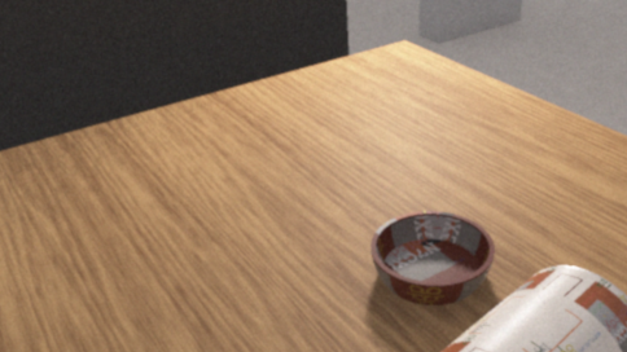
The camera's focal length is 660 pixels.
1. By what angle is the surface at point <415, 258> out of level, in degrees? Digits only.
0
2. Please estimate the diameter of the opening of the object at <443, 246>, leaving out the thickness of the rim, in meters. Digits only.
0.073
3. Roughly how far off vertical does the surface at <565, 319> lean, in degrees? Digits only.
82
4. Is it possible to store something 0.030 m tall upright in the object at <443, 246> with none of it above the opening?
no
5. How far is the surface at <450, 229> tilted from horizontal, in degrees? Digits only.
74
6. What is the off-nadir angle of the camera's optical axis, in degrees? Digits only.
59
